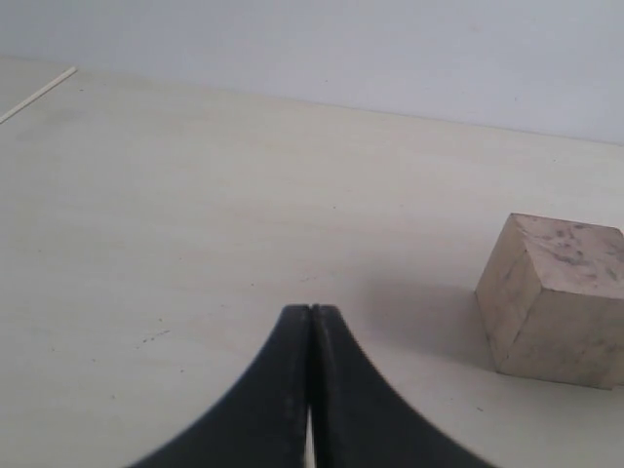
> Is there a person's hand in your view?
No
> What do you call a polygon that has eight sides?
A polygon with eight sides is called an octagon.
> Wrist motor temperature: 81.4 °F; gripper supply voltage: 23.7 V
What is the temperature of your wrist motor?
81.4 °F
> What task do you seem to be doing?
I may be about to approach or pick up something on the surface, but the exact task isn't clear.
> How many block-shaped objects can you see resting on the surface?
One
> Answer this for the image: the spot at (176, 331) closer to the camera than the spot at (85, 178)? Yes or no?
Yes.
> Which object, the spot at (126, 17) or the spot at (402, 207), has more distance to the camera?
The spot at (126, 17).
> Give the depth of the spot at (26, 109) relative to the camera.
57.1 cm.
